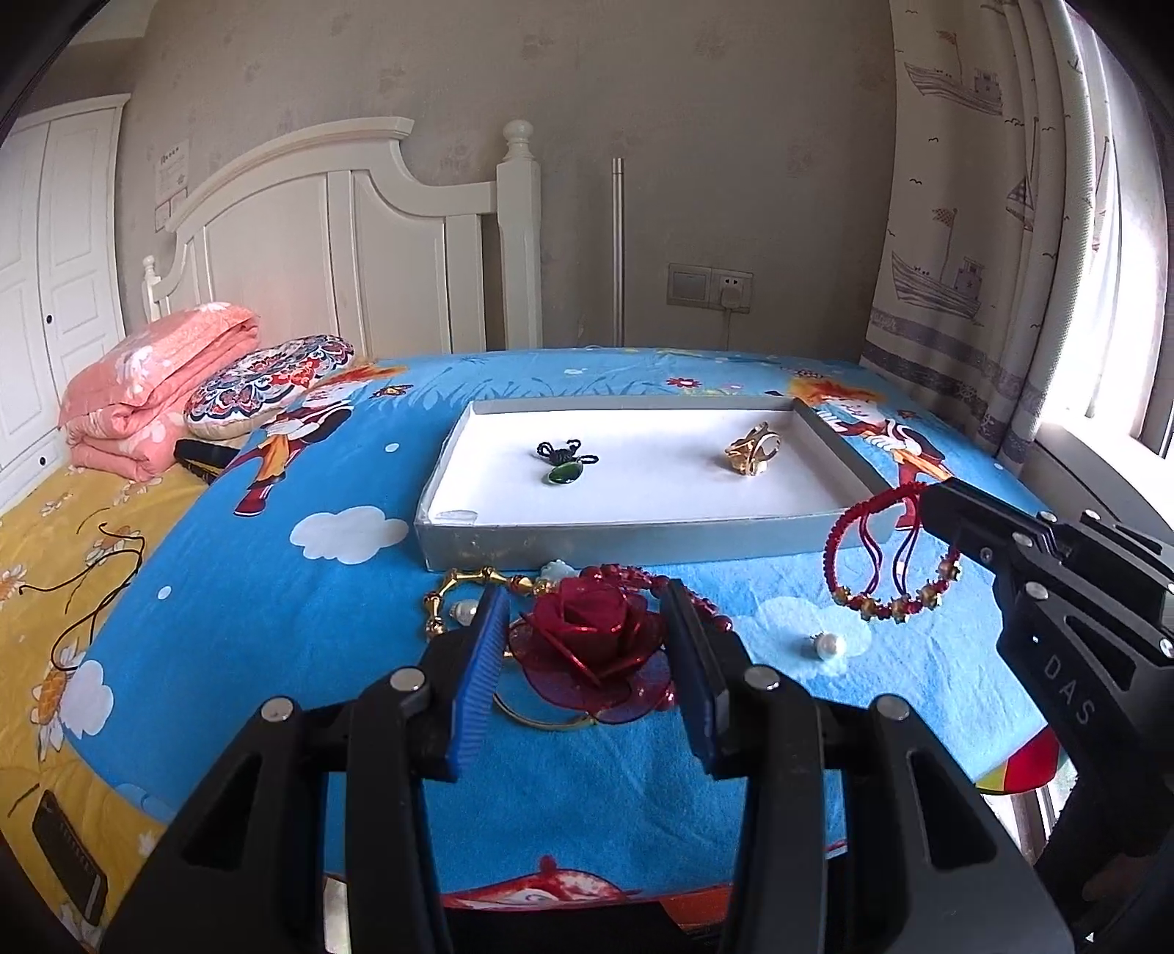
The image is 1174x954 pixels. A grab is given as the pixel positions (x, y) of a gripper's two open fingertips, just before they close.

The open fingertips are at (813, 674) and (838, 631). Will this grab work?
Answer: Yes

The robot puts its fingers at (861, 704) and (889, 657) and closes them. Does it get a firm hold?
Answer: No

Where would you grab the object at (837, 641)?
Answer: [[803, 663], [848, 638]]

